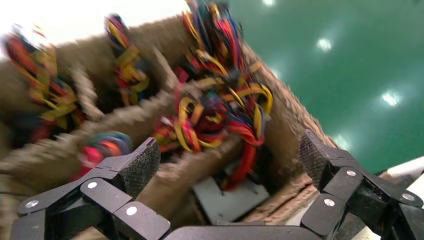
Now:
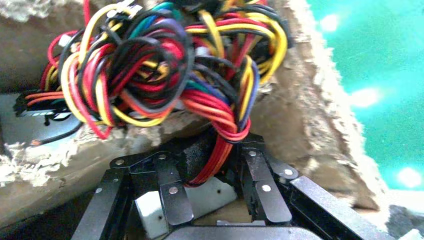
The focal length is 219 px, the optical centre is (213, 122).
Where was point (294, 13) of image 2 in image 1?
[266, 75]
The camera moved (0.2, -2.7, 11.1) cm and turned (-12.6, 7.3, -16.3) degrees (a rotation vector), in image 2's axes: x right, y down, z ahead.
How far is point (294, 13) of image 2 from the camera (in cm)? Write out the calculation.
Same point in image 1: (266, 75)
Lens distortion: small
Corrected for the turn = (266, 75) rotated by (12.6, -7.3, 16.3) degrees = (258, 38)
Parallax in x = 258 - 294 = -36 px
Pixels from centre = 258 - 213 = 45 px
Depth = (focal length * move right - pixels from centre * move ahead) / parallax = (219 * 0.2 - 45 * 11.1) / (-36) = (43.8 - 499.5) / (-36) = -455.7 / (-36) = 12.7 cm
